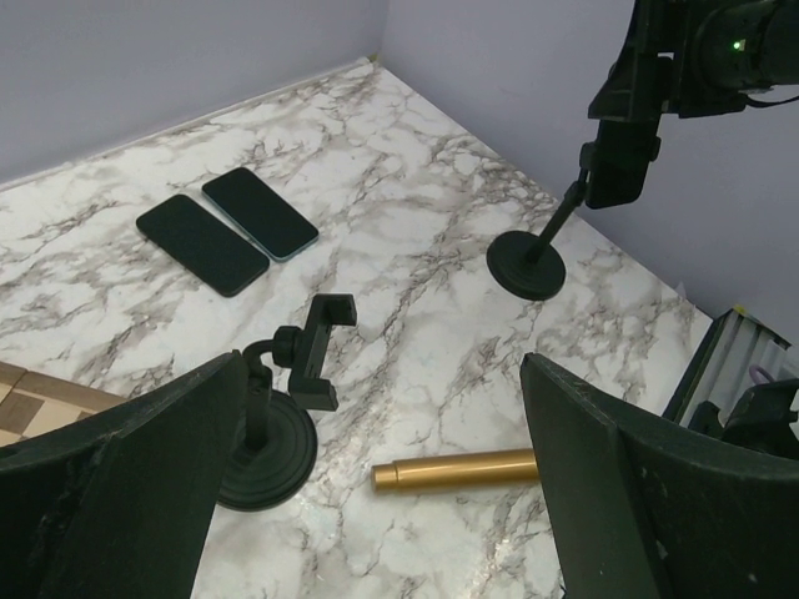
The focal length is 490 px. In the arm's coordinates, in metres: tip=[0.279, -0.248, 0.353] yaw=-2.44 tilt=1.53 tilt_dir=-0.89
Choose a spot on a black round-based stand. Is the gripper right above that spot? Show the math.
Black round-based stand: pixel (265, 477)
Where the gripper would land: (298, 562)
Offset right in the picture ≈ -0.037 m
Offset up in the picture ≈ 0.063 m
Picture right, in the arm's axes = (cos(yaw), sin(yaw)) = (cos(-2.44), sin(-2.44)) = (-0.764, -0.645)
Picture up, in the arm's axes = (-sin(yaw), cos(yaw)) = (0.645, -0.764)
Move = offset right · picture right + offset up · picture up = -0.037 · (-0.764, -0.645) + 0.063 · (0.645, -0.764) = (0.069, -0.024) m
New position = tip + move = (0.279, -0.248) + (0.069, -0.024) = (0.348, -0.272) m
Distance to move = √(0.069² + (-0.024)²) = 0.073 m
Lined up (within 0.02 m)? 0.073 ≥ 0.02, so no
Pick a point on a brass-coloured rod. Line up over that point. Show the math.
Brass-coloured rod: pixel (422, 474)
Where the gripper would land: (298, 562)
Offset right in the picture ≈ 0.103 m
Offset up in the picture ≈ 0.072 m
Picture right, in the arm's axes = (cos(yaw), sin(yaw)) = (cos(-2.44), sin(-2.44)) = (-0.764, -0.645)
Picture up, in the arm's axes = (-sin(yaw), cos(yaw)) = (0.645, -0.764)
Move = offset right · picture right + offset up · picture up = 0.103 · (-0.764, -0.645) + 0.072 · (0.645, -0.764) = (-0.032, -0.121) m
New position = tip + move = (0.279, -0.248) + (-0.032, -0.121) = (0.247, -0.369) m
Distance to move = √((-0.032)² + (-0.121)²) = 0.125 m
Lined up before moving (within 0.02 m)? 0.125 ≥ 0.02, so no
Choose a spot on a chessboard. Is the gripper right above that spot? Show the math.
Chessboard: pixel (40, 404)
Where the gripper would land: (298, 562)
Offset right in the picture ≈ -0.226 m
Offset up in the picture ≈ 0.102 m
Picture right, in the arm's axes = (cos(yaw), sin(yaw)) = (cos(-2.44), sin(-2.44)) = (-0.764, -0.645)
Picture up, in the arm's axes = (-sin(yaw), cos(yaw)) = (0.645, -0.764)
Move = offset right · picture right + offset up · picture up = -0.226 · (-0.764, -0.645) + 0.102 · (0.645, -0.764) = (0.238, 0.068) m
New position = tip + move = (0.279, -0.248) + (0.238, 0.068) = (0.517, -0.180) m
Distance to move = √(0.238² + 0.068²) = 0.248 m
Lined up (within 0.02 m)? 0.248 ≥ 0.02, so no
